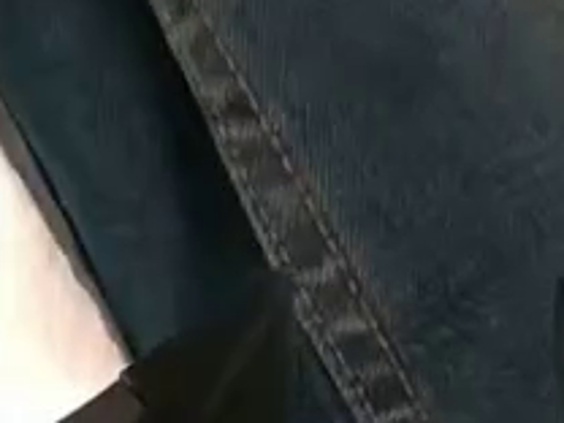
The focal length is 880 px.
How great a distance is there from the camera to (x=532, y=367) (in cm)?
17.1

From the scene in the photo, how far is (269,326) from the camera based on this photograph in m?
0.091

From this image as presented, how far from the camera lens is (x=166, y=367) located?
0.259 ft

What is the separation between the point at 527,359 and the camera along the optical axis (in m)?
0.171

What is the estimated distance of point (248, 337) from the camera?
0.085 m

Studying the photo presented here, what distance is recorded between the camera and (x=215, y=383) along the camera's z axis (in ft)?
0.246
